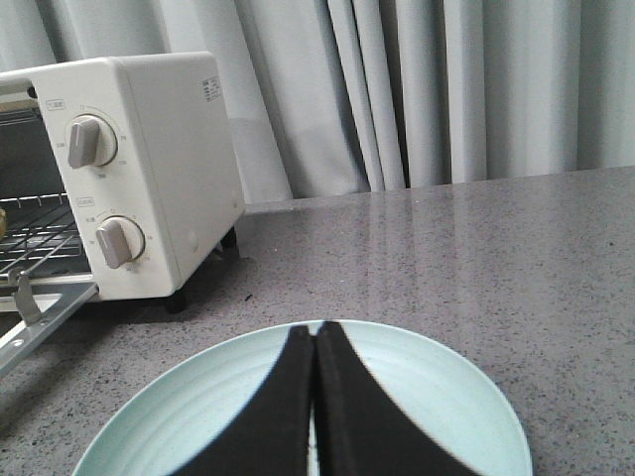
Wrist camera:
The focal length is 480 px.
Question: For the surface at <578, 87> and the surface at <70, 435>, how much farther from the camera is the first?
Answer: about 35.1 centimeters

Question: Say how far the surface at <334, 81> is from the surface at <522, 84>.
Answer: about 24.6 centimeters

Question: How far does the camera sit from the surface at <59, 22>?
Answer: about 69.4 centimeters

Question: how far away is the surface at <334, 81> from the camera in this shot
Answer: about 67.0 centimeters

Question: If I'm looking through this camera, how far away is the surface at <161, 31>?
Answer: about 67.8 centimeters

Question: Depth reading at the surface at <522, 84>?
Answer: about 63.9 centimeters

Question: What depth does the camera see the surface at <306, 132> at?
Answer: about 70.5 centimeters

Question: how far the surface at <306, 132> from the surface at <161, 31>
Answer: about 24.2 centimeters

